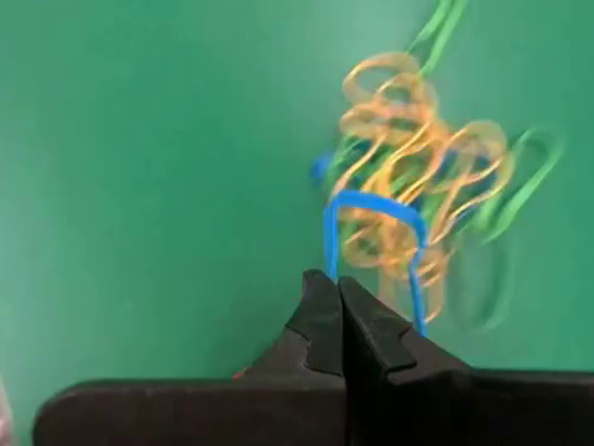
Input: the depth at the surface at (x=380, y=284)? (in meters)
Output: 0.264 m
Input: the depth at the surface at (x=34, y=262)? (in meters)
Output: 0.272 m
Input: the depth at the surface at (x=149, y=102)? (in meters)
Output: 0.260 m
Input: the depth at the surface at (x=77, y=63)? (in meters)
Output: 0.259 m
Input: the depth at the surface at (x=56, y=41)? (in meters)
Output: 0.259 m
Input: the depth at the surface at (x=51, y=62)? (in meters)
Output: 0.260 m
